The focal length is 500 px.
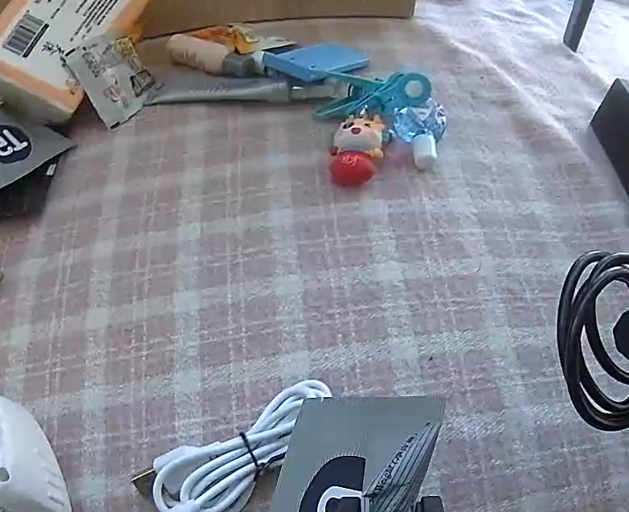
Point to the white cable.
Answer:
(230, 464)

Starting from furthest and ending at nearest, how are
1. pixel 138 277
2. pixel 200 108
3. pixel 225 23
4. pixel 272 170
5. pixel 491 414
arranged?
pixel 225 23
pixel 200 108
pixel 272 170
pixel 138 277
pixel 491 414

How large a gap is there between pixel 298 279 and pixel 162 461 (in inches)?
4.02

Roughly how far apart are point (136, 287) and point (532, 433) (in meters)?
0.20

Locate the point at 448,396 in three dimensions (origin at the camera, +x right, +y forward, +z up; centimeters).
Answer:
(5.7, 20.0, -5.9)

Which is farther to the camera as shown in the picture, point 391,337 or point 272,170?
point 272,170

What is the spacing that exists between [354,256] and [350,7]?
0.779 ft

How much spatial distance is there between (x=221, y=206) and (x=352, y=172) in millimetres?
69

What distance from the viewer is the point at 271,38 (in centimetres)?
32.3

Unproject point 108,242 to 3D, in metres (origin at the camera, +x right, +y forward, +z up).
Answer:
(-0.107, 0.244, 0.012)

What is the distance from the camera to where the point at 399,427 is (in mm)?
121

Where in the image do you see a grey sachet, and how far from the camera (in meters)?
[369,448], 0.121 meters

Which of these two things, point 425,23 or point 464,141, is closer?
point 464,141

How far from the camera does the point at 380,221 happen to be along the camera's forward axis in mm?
251

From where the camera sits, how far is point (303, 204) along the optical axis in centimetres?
25.6

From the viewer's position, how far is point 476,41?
361 mm

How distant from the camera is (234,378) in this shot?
0.20 m

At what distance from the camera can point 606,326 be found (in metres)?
0.22

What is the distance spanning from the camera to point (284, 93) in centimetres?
29.1
